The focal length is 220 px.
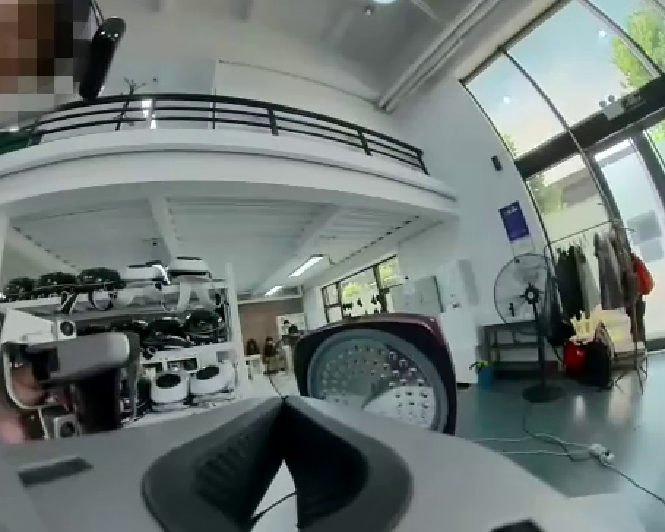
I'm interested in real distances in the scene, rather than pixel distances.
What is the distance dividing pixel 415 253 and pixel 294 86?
337.6cm

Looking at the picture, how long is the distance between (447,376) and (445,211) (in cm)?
337.3

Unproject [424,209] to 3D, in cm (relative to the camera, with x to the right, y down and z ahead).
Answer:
(124.7, -76.3, 293.8)

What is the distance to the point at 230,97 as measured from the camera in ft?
6.541

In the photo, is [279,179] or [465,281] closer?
[279,179]

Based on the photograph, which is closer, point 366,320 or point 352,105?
point 366,320

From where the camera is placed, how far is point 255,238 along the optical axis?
320.9 centimetres

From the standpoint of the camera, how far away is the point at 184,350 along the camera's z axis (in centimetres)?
112.8

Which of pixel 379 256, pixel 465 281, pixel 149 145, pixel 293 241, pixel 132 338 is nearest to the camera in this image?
pixel 132 338

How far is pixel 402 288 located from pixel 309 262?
1705 mm

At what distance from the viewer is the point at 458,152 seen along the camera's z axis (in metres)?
3.182

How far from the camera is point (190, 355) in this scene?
1.148 m

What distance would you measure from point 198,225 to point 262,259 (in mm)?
1750

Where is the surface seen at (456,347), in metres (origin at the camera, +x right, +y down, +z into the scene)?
(1.788, 1.091, 2.865)

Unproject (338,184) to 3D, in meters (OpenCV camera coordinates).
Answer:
(0.070, -0.795, 2.136)

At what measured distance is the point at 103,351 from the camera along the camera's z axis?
0.320 feet

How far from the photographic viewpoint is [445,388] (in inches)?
10.29

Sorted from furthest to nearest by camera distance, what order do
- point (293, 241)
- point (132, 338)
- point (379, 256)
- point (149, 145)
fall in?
point (379, 256) → point (293, 241) → point (149, 145) → point (132, 338)

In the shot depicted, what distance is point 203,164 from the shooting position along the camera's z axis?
58.12 inches

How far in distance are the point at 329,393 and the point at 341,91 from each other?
458.0 cm

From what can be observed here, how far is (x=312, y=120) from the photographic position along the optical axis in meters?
2.609

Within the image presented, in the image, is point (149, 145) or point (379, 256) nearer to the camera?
point (149, 145)

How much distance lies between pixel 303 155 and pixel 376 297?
12.542ft
